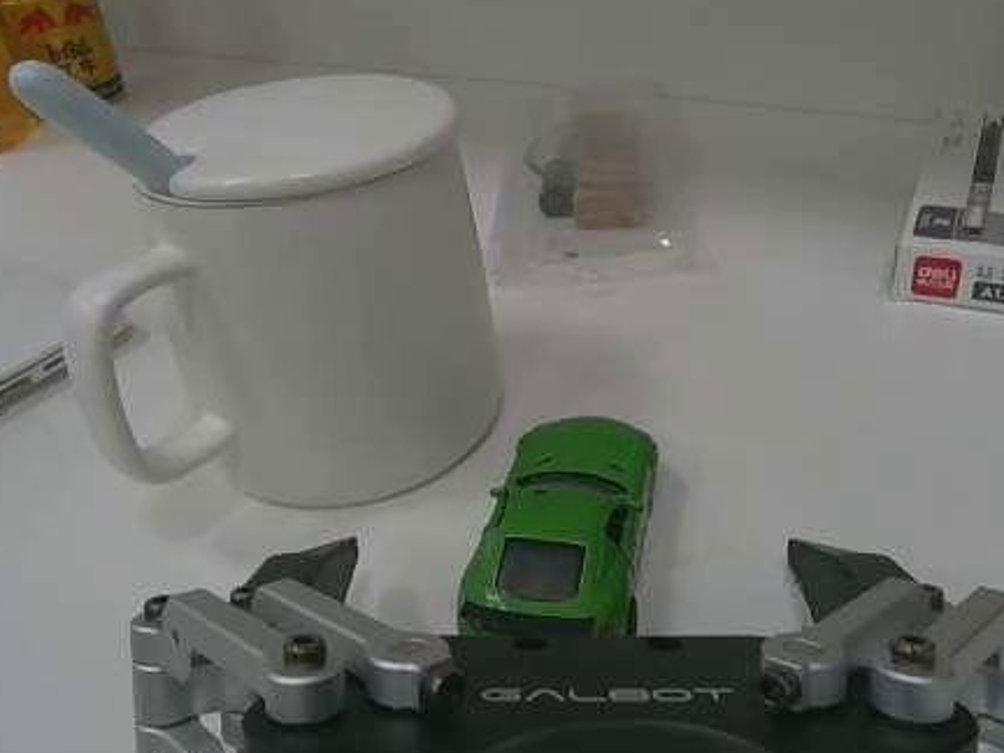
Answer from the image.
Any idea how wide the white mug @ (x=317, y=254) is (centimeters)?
10.5 centimeters
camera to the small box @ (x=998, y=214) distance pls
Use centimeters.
31.7 centimeters
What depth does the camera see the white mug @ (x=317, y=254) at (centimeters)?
21.2 centimeters
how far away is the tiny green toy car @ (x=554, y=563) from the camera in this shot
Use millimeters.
197 millimeters
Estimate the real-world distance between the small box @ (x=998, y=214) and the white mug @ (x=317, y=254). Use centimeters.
24.0 centimeters
